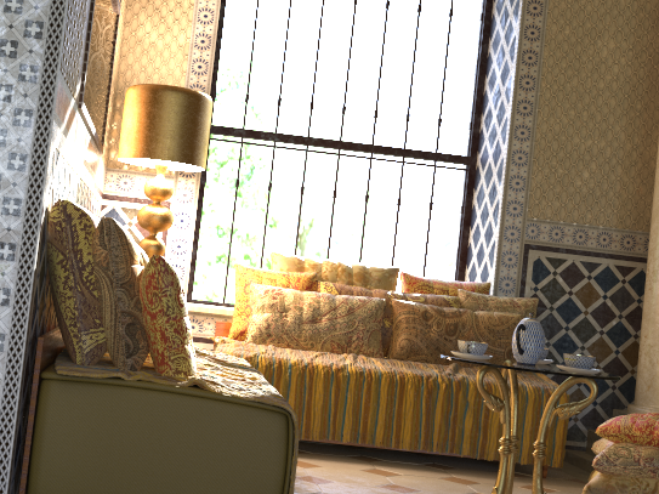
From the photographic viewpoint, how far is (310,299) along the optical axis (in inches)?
359

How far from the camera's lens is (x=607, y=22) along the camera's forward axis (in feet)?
34.0

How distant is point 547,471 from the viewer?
9.30 meters

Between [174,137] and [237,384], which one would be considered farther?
[174,137]

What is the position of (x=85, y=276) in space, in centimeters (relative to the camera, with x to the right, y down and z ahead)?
(-122, 15, 528)

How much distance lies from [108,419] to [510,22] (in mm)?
6867

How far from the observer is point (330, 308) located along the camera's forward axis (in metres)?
9.11

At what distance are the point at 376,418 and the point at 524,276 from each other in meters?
2.42

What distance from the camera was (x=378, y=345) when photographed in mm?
9157

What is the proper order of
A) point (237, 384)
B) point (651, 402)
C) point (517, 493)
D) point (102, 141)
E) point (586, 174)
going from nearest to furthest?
point (237, 384), point (517, 493), point (102, 141), point (651, 402), point (586, 174)

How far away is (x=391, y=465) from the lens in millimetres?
8506

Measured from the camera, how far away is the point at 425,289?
32.2 ft

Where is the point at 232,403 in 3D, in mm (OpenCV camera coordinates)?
(-465, 747, 5120)

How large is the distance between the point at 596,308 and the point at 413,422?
261 cm

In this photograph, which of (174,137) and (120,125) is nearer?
(174,137)

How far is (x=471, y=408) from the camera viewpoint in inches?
342

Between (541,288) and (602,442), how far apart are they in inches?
80.6

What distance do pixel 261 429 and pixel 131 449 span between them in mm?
623

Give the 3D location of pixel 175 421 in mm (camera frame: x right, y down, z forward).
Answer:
(-730, 828, 5057)

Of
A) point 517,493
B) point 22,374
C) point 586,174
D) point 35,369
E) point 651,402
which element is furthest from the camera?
point 586,174

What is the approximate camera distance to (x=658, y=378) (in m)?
9.47

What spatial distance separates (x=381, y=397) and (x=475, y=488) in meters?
1.07

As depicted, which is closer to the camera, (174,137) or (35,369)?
(35,369)
